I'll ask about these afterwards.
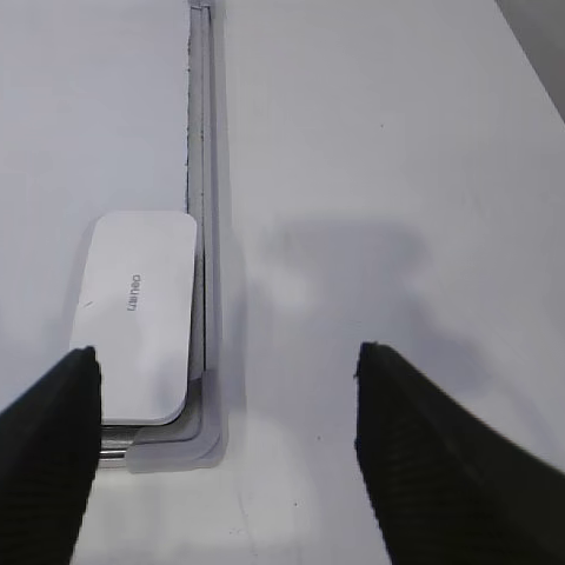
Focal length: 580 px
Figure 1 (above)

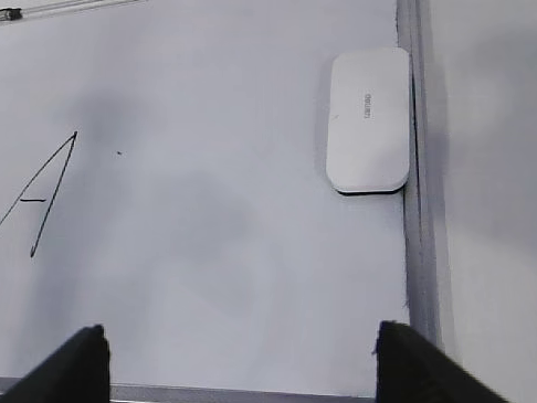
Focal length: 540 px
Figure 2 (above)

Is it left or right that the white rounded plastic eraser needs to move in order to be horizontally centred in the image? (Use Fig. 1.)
right
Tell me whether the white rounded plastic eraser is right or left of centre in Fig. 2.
right
